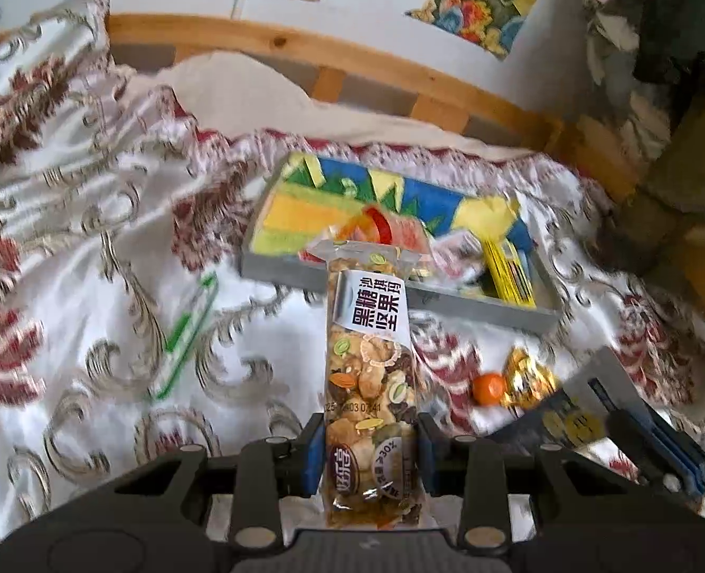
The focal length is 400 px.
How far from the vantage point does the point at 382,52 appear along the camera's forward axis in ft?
1.937

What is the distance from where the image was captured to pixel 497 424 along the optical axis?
1.028 feet

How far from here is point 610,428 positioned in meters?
0.136

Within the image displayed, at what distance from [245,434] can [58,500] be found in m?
0.133

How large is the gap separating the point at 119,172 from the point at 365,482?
368 millimetres

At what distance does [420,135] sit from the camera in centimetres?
62.7

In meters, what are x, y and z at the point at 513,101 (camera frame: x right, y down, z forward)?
(0.334, -0.405, 0.723)

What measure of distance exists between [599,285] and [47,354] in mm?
626

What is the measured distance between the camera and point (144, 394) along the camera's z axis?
0.231 m

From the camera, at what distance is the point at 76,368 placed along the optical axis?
0.207m

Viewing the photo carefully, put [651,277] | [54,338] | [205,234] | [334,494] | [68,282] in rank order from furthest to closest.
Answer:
[651,277]
[205,234]
[68,282]
[54,338]
[334,494]

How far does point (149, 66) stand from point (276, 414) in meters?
0.604

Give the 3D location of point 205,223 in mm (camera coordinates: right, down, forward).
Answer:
(-153, -68, 390)

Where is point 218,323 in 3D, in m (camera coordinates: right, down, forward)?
(-0.109, 0.028, 0.307)

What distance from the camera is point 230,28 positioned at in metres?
0.515

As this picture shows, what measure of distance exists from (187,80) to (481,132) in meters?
0.541

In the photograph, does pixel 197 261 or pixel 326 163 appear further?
pixel 326 163

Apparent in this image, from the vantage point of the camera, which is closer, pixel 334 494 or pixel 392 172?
pixel 334 494

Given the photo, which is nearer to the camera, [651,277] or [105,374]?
[105,374]

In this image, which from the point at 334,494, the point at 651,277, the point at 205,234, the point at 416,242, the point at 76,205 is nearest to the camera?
the point at 334,494

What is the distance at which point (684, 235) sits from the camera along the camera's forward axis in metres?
0.431

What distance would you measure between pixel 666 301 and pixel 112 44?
3.209ft

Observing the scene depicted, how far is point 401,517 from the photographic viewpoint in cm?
11.5
